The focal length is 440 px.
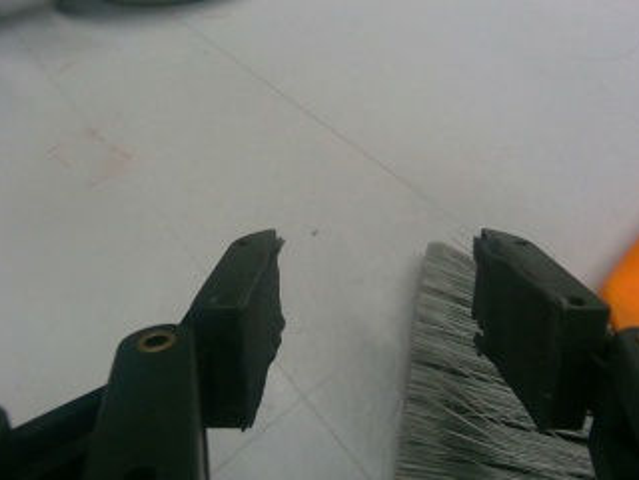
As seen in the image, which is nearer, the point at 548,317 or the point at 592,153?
the point at 548,317

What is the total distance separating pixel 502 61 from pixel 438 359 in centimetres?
18.2

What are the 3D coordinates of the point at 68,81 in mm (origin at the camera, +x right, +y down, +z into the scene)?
(-154, -98, 272)

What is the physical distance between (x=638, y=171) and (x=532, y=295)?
0.156 metres

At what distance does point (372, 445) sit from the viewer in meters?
0.133

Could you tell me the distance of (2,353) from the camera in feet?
0.545

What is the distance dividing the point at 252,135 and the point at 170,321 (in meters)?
0.105

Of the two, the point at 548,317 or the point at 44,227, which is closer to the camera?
the point at 548,317

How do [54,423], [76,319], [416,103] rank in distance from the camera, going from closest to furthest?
[54,423] → [76,319] → [416,103]

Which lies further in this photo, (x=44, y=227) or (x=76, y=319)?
(x=44, y=227)

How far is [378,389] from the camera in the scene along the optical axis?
143mm

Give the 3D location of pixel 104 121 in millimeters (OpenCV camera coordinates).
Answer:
(-118, -66, 244)

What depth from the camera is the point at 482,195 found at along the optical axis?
186 millimetres

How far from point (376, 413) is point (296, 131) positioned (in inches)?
5.62

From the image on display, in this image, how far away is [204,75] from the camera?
26.1 centimetres

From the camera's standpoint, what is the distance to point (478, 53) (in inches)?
9.76

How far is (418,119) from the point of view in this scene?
0.219 m

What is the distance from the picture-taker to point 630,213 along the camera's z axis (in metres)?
0.172

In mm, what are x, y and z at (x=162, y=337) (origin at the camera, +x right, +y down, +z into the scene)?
(-25, 15, 69)

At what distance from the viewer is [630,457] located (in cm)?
5.9

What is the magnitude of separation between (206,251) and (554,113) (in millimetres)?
180

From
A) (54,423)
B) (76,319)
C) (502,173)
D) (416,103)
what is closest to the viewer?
(54,423)

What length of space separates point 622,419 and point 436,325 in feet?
0.298
